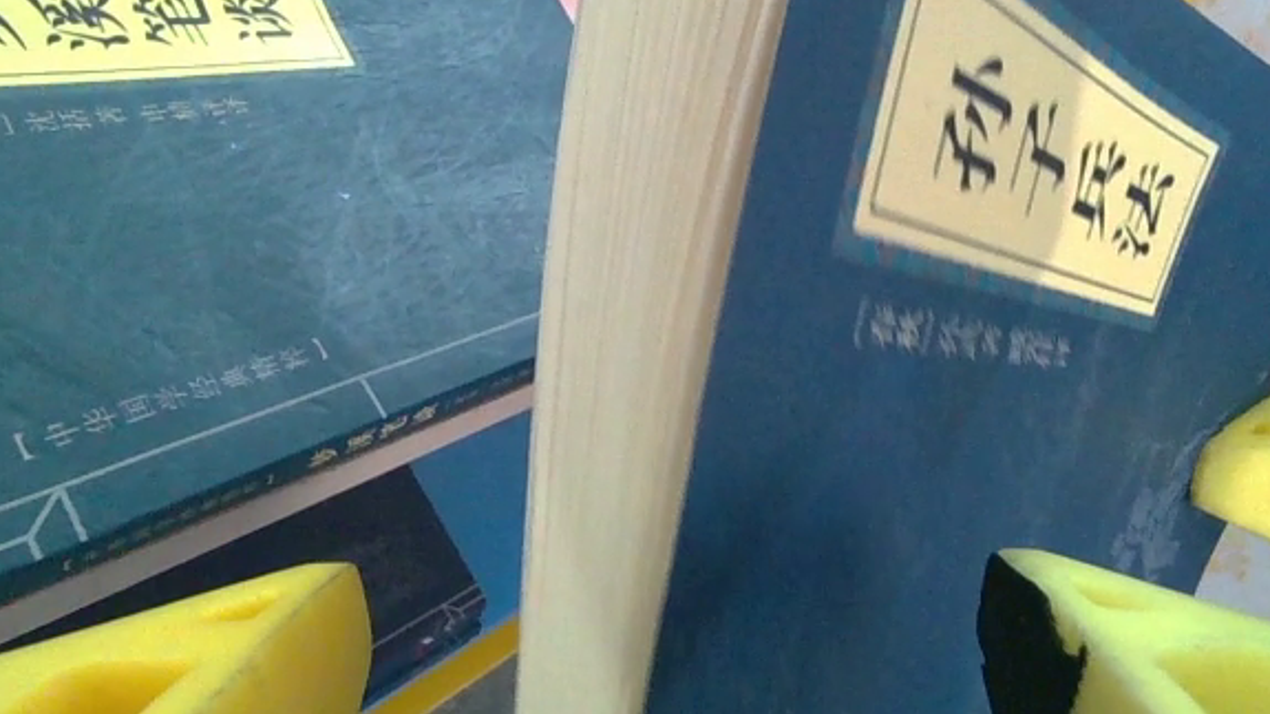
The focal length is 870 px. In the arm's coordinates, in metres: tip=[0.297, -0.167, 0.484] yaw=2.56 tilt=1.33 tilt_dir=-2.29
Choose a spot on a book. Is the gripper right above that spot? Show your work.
Book: pixel (937, 228)
Where the gripper would land: (680, 595)
Gap right in the picture ~ 0.010 m
Gap up in the picture ~ 0.026 m
Picture right, in the arm's axes = (cos(yaw), sin(yaw)) = (cos(2.56), sin(2.56)) = (-0.836, 0.549)
Picture up, in the arm's axes = (-sin(yaw), cos(yaw)) = (-0.549, -0.836)
Move = gap right * picture right + gap up * picture up = 0.010 * (-0.836, 0.549) + 0.026 * (-0.549, -0.836) = (-0.023, -0.016) m
New position = tip + move = (0.297, -0.167) + (-0.023, -0.016) = (0.274, -0.183) m
Distance to move = sqrt((-0.023)**2 + (-0.016)**2) = 0.028 m
Lined up (within 0.02 m)? 0.028 >= 0.02, so no
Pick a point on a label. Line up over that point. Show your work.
Label: pixel (58, 16)
Where the gripper would land: (680, 595)
Gap right in the picture ~ -0.113 m
Gap up in the picture ~ 0.110 m
Picture right, in the arm's axes = (cos(yaw), sin(yaw)) = (cos(2.56), sin(2.56)) = (-0.836, 0.549)
Picture up, in the arm's axes = (-sin(yaw), cos(yaw)) = (-0.549, -0.836)
Move = gap right * picture right + gap up * picture up = -0.113 * (-0.836, 0.549) + 0.110 * (-0.549, -0.836) = (0.034, -0.154) m
New position = tip + move = (0.297, -0.167) + (0.034, -0.154) = (0.331, -0.321) m
Distance to move = sqrt(0.034**2 + (-0.154)**2) = 0.158 m
Lined up before the move (within 0.02 m)? 0.158 >= 0.02, so no
